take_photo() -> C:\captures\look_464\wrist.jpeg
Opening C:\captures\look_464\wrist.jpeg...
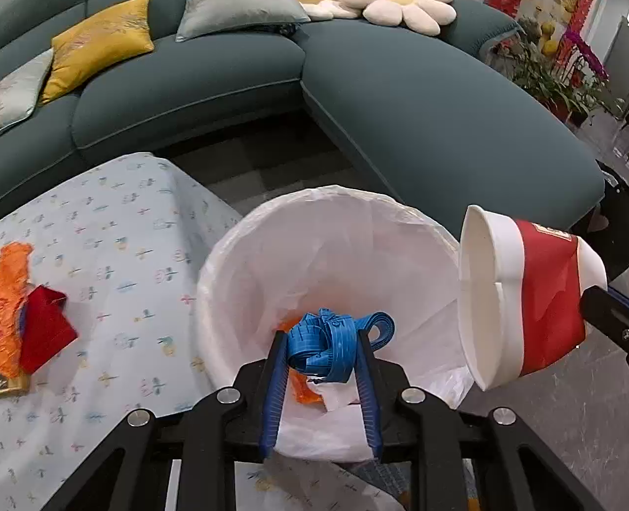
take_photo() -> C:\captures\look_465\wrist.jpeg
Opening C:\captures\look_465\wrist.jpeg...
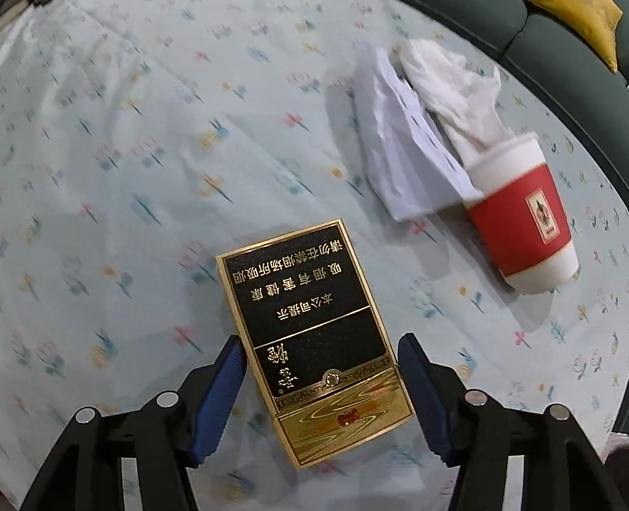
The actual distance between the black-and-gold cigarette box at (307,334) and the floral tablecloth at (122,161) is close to 14.8 centimetres.
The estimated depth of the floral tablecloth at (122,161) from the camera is 15.1 centimetres.
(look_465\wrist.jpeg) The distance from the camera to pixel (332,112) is 17.6 centimetres.
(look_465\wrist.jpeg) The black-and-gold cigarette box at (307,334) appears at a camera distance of 11.3 centimetres.
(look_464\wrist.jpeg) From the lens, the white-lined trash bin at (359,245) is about 36.1 centimetres away.
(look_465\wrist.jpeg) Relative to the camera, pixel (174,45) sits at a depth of 17.9 centimetres.
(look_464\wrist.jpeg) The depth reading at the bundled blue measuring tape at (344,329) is 11.0 centimetres.
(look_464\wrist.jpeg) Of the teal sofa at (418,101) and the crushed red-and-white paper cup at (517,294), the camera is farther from the teal sofa.
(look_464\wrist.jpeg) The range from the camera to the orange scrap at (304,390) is 34.6 centimetres.
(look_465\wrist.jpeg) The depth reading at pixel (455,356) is 14.7 centimetres.
